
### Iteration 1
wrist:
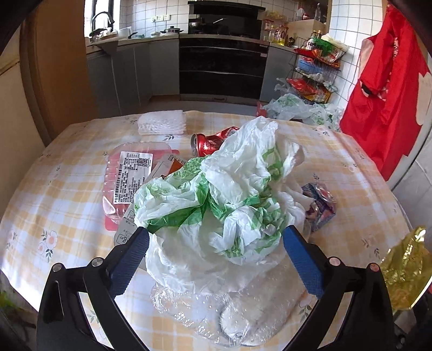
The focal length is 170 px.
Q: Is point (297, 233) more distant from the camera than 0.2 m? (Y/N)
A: N.
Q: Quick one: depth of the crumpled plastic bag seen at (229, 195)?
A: 0.115 m.

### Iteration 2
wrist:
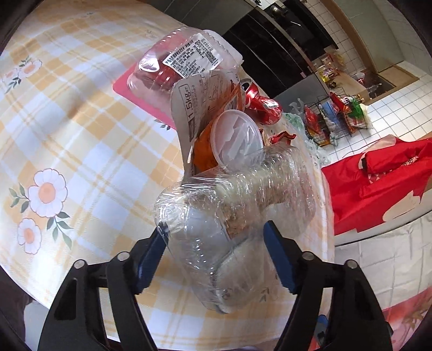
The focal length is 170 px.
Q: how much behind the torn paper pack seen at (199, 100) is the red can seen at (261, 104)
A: 0.149 m.
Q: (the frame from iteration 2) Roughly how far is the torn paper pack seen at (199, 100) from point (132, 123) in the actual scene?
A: 0.077 m.
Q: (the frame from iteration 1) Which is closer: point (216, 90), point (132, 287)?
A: Point (132, 287).
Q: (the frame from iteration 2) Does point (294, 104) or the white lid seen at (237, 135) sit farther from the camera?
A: Point (294, 104).
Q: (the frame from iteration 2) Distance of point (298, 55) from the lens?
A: 1.156 m.
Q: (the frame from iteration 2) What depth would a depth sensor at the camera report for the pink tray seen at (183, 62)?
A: 0.138 m.
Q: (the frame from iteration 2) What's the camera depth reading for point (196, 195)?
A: 0.102 m.
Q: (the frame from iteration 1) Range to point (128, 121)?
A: 0.435 m.
